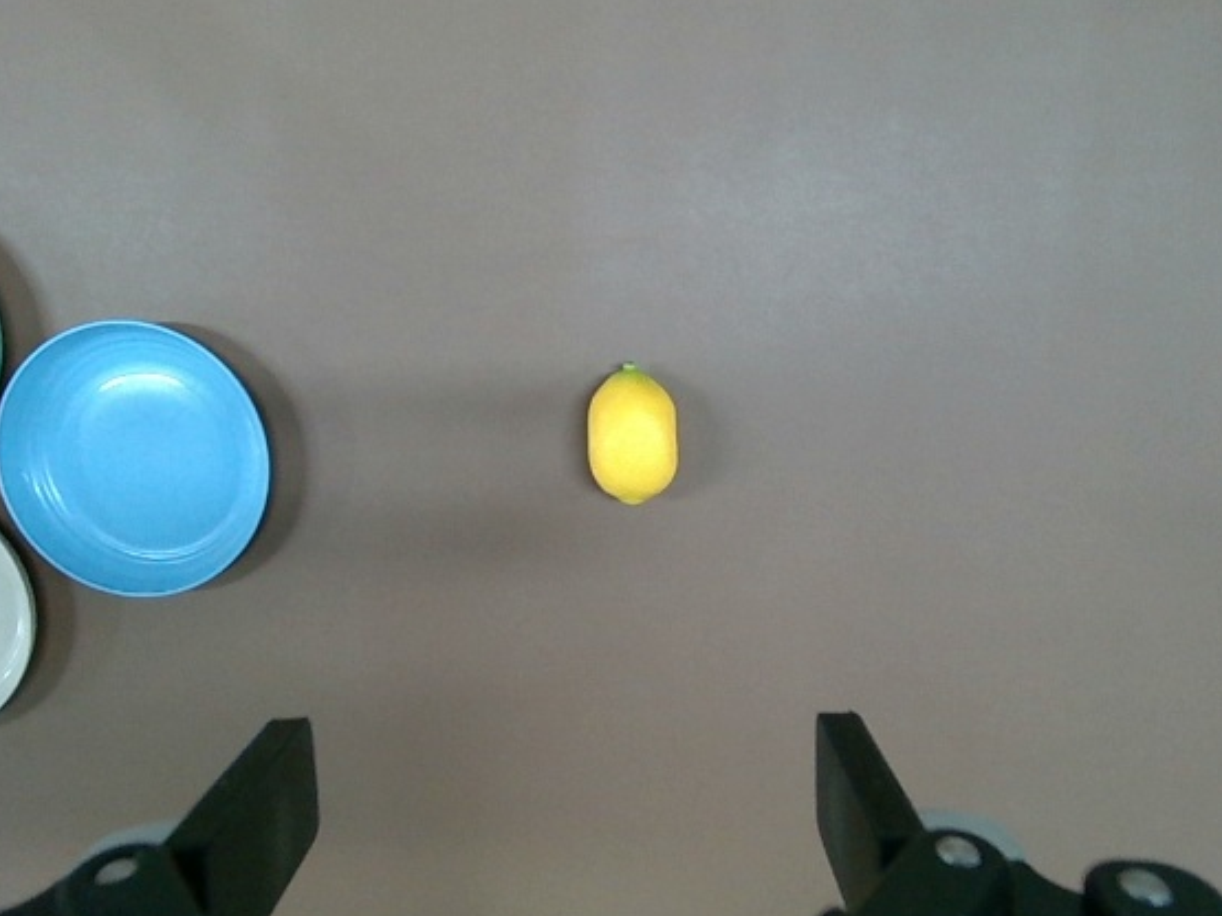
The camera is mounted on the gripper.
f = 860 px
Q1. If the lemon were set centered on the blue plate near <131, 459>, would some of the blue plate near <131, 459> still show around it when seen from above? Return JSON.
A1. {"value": "yes"}

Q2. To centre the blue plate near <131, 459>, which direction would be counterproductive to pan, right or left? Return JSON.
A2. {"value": "right"}

